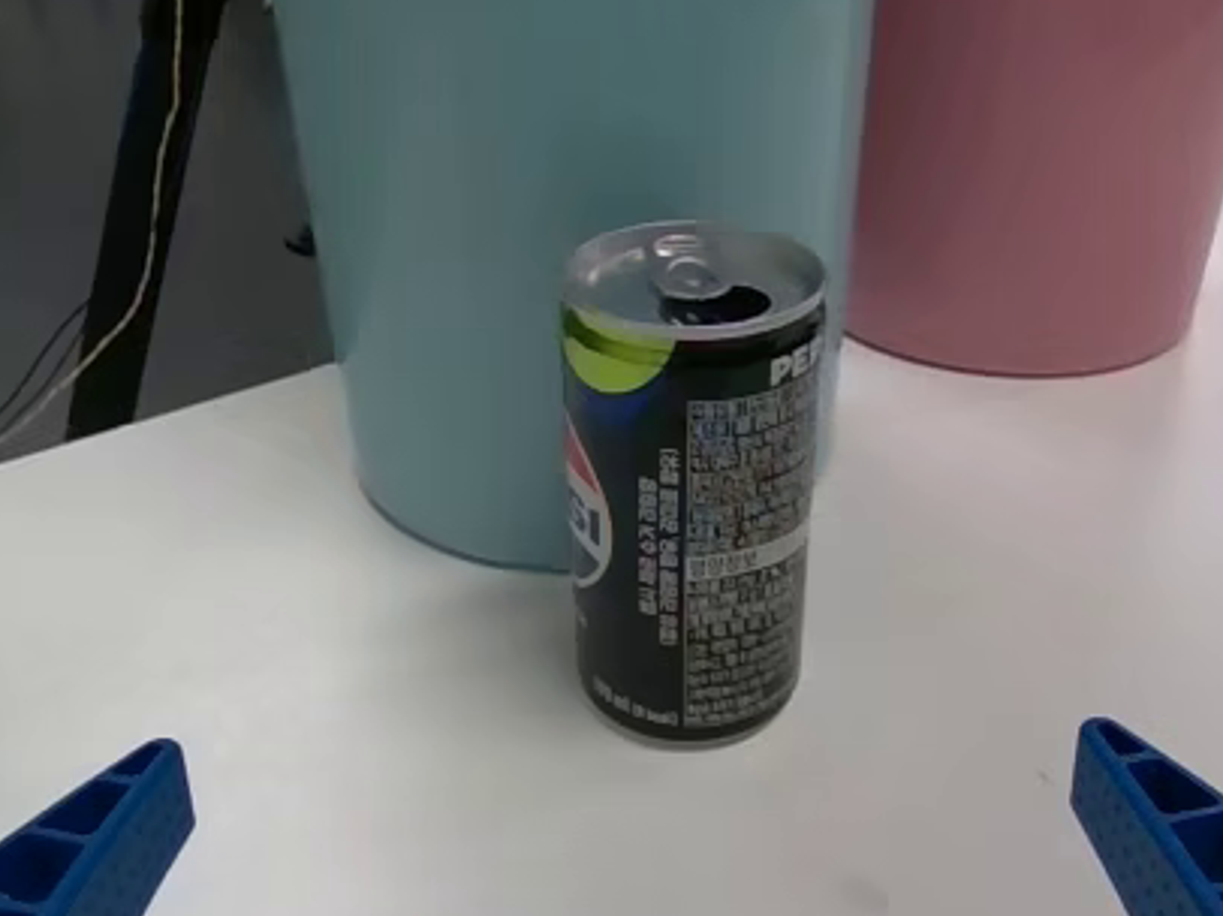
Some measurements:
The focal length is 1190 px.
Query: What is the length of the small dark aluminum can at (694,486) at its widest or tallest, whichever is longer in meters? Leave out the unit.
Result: 0.112
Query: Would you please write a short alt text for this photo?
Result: An opened drink can stands on a white table in front of two large, smooth-sided containers, with gripper fingers at the lower corners.
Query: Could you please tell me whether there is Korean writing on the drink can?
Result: Yes, there is Korean writing printed on the side of the can.
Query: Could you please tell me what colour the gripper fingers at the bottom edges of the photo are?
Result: Blue
